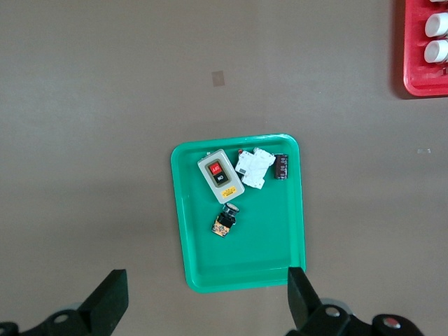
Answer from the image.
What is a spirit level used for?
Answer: A spirit level is used to check whether a surface is perfectly horizontal or vertical.
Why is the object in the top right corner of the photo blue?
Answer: It isn't blue; the object in the top right corner is red.
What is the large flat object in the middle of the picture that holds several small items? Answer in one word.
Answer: Tray
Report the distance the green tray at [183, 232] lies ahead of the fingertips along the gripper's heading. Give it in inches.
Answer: About 15.9 in, forward only.
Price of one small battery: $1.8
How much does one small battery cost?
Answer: $1.8
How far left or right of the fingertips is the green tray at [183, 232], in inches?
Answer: About 3.2 in to the left.
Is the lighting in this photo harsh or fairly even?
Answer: Fairly even
